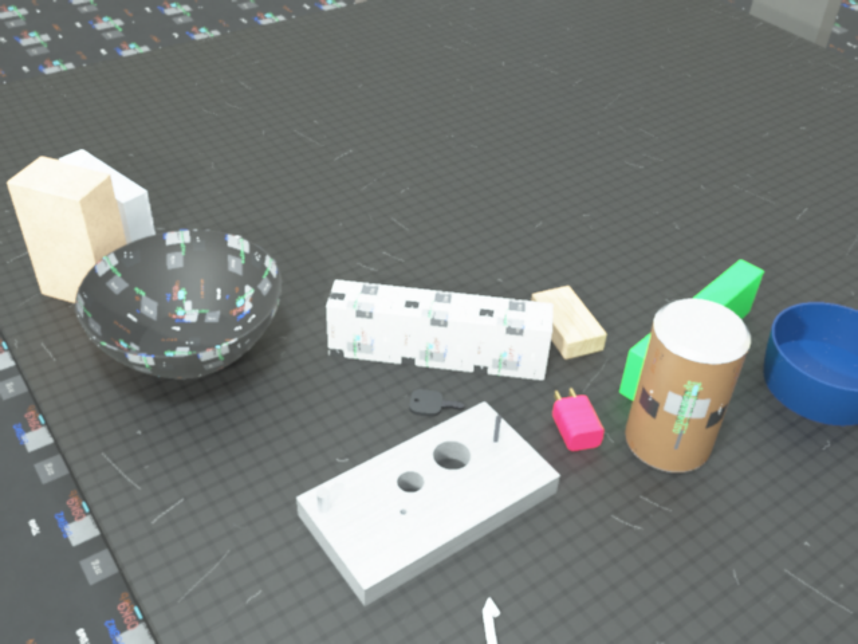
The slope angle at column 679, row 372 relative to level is 90°.
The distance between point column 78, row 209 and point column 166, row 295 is 10.8 cm.
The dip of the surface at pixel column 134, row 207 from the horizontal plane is 90°.
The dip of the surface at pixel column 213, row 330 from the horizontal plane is 0°.
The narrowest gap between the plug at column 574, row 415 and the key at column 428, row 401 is 7.0 cm.
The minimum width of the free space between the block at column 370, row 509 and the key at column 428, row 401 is 1.6 cm.
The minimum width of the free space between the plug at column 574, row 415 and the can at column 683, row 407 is 2.0 cm.
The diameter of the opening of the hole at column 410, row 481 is 2.0 cm.
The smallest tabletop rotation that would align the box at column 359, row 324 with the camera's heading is 84°.
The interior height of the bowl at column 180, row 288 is 5.9 cm.
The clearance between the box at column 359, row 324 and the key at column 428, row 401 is 3.0 cm.
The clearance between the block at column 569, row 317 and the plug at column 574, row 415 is 4.8 cm.
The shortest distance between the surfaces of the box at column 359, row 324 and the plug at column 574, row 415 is 2.6 cm.
